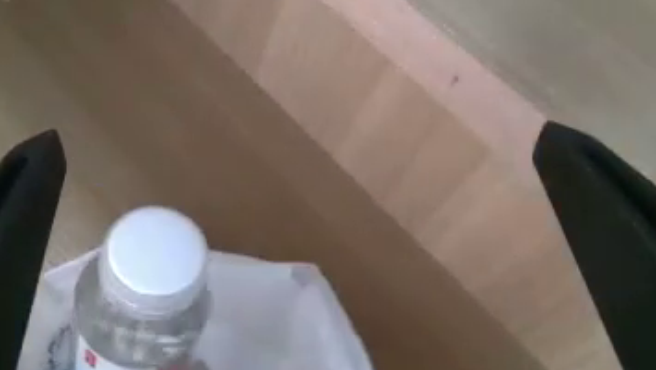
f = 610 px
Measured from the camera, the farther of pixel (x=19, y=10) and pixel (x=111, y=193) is pixel (x=19, y=10).
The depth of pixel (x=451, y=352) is 45.8 cm.
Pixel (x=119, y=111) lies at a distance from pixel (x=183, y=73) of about 7.3 cm.
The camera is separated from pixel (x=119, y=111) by 46.8 cm.
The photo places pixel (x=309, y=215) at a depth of 47.6 cm.
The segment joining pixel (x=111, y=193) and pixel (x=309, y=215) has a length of 15.2 cm.
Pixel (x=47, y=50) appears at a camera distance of 47.7 cm.
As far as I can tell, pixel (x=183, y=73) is 51.3 cm from the camera.
